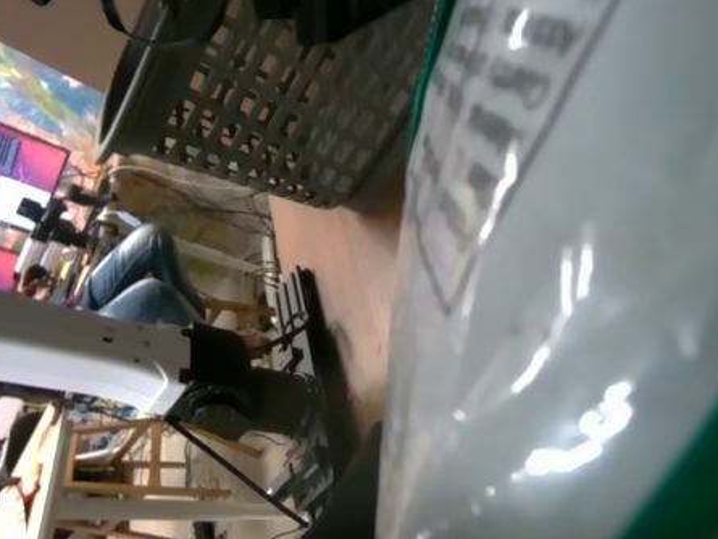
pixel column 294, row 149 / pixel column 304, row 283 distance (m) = 0.201
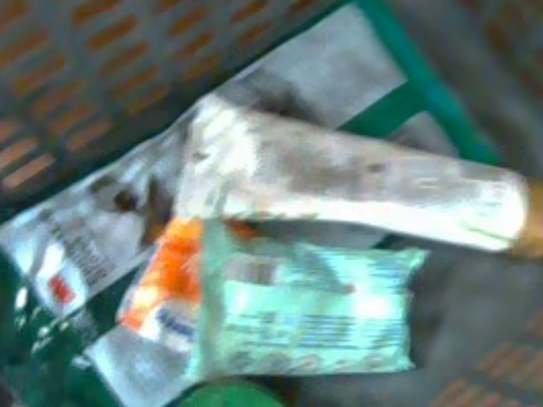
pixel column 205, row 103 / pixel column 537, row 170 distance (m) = 0.207
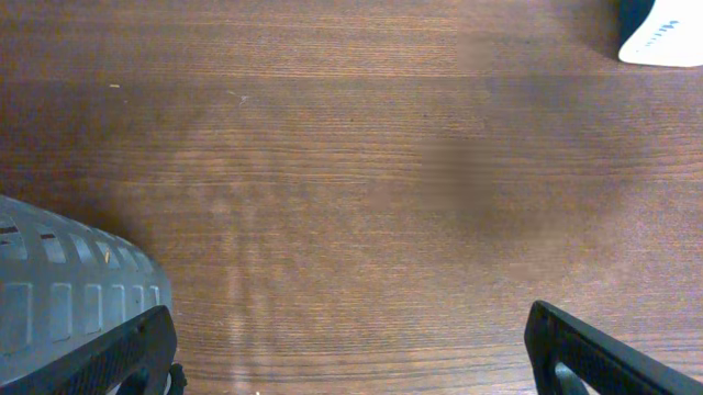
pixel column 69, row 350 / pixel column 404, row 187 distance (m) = 0.248
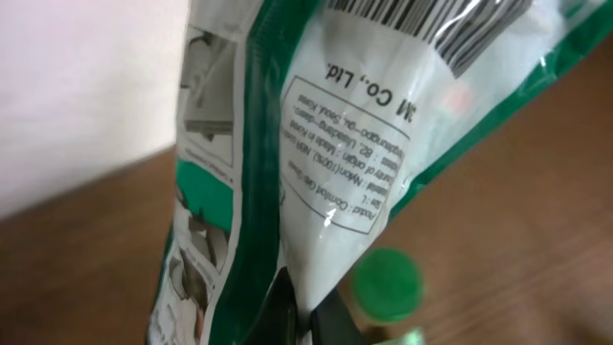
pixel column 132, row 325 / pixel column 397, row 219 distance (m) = 0.362
